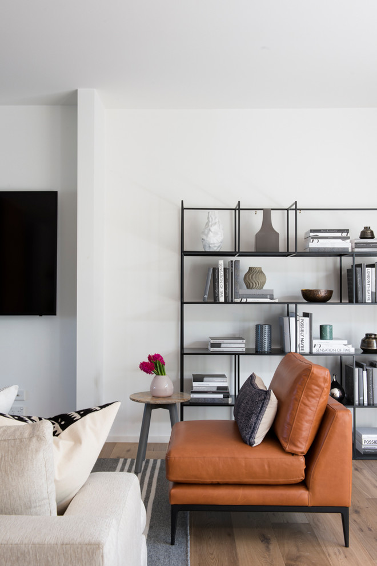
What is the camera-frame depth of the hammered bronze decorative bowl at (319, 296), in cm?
359.4
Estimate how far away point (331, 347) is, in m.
3.57
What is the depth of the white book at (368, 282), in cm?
358.0
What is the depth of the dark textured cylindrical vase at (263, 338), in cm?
362.3
